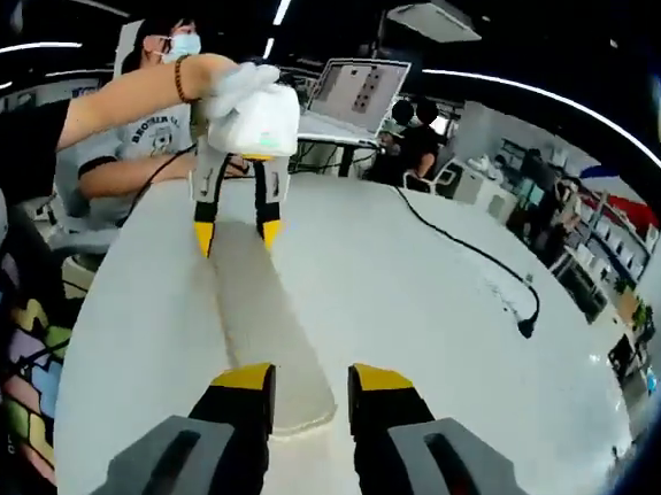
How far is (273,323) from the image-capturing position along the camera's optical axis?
0.179 meters

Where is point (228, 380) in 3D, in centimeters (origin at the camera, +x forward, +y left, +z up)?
(7.9, 4.0, -5.3)

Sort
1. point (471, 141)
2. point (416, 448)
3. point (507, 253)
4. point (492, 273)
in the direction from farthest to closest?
point (471, 141)
point (507, 253)
point (492, 273)
point (416, 448)

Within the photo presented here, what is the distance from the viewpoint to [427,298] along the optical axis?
302mm

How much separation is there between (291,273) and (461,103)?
20.882 feet

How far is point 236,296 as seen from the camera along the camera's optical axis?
0.634 feet

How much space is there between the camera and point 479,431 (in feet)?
0.500

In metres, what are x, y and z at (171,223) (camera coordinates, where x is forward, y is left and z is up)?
(0.287, 0.221, 0.036)

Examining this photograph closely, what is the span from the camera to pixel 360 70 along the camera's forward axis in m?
0.568

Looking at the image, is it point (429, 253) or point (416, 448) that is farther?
point (429, 253)

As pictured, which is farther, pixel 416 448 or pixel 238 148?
pixel 238 148

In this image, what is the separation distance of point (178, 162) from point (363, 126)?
17.52 inches

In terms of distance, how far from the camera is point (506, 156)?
154.43 inches

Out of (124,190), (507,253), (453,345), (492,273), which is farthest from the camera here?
(507,253)

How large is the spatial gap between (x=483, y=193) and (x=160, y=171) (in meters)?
3.523

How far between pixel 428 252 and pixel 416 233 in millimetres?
62

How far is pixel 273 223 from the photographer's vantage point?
0.881ft

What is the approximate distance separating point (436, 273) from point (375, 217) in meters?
0.169

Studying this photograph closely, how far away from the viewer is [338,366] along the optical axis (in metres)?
0.190

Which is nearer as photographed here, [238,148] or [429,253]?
[238,148]

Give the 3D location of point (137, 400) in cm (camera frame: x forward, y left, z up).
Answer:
(10.6, 13.8, -11.0)

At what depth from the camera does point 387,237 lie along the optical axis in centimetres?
41.2

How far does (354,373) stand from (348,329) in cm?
13.3
